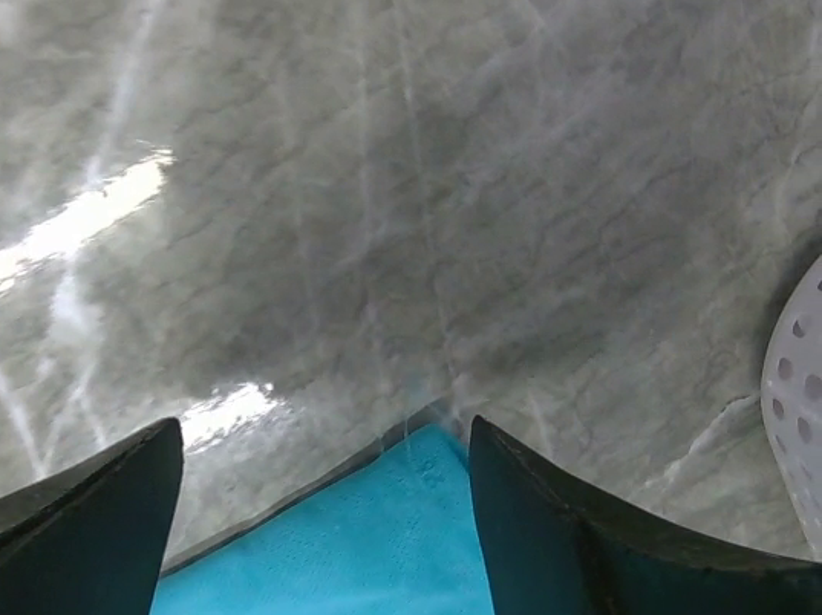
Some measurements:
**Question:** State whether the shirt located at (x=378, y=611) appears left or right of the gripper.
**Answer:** right

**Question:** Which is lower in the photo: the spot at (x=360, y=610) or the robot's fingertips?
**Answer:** the spot at (x=360, y=610)

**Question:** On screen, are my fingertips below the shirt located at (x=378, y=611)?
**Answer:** no

